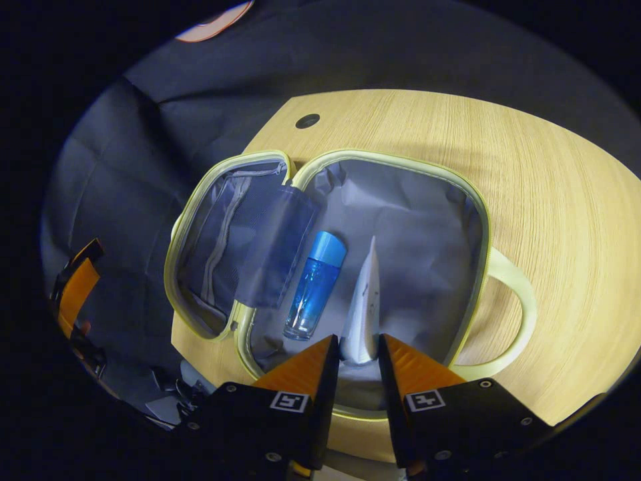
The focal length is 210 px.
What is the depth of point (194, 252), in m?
0.28
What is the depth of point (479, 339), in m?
0.19
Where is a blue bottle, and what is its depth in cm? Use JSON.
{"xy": [316, 283], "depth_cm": 22.7}
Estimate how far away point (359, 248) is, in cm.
25.2
